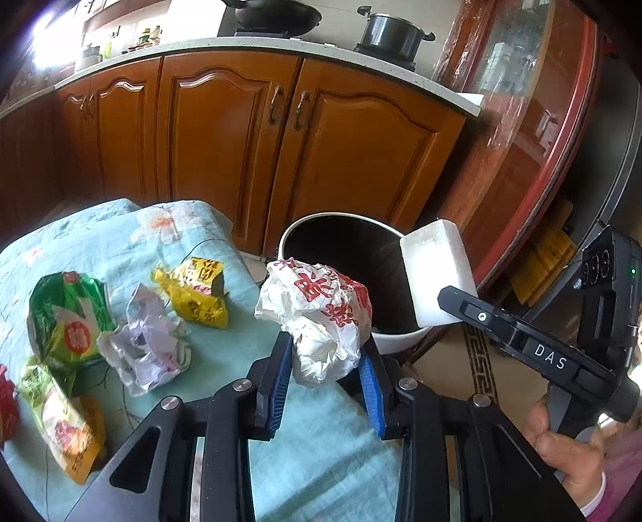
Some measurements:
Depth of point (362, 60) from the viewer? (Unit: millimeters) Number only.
408
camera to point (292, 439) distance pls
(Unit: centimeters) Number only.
15.1
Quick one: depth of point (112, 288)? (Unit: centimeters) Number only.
19.0
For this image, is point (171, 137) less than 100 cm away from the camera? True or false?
true
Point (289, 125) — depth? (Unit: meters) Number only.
0.548
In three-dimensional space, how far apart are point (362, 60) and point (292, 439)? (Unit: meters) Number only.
0.657
